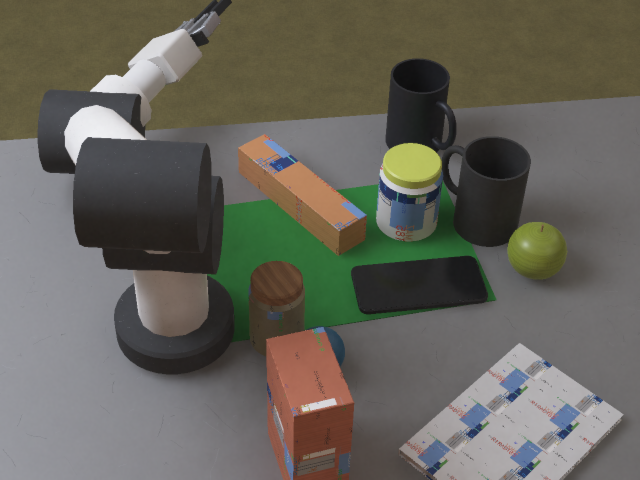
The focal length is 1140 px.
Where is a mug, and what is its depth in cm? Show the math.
Location: (419, 108)
Opposite edges: (388, 102), (450, 107)
Apparent size = sqrt((450 - 388)^2 + (107 - 102)^2) = 62 px
Actual size ≈ 8.4 cm
Distance from the camera = focal length * actual size / apparent size = 1140 * 8.4 / 62 = 154.5 cm
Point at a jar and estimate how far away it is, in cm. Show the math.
Location: (275, 302)
Opposite edges: (249, 309), (304, 309)
Apparent size = 304 - 249 = 55 px
Actual size ≈ 6.0 cm
Distance from the camera = focal length * actual size / apparent size = 1140 * 6.0 / 55 = 124.4 cm
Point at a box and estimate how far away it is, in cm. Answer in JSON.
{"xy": [308, 407], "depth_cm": 104.3}
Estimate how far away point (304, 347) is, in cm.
109.4
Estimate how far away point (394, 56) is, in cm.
296.9
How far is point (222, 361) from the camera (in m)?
1.279
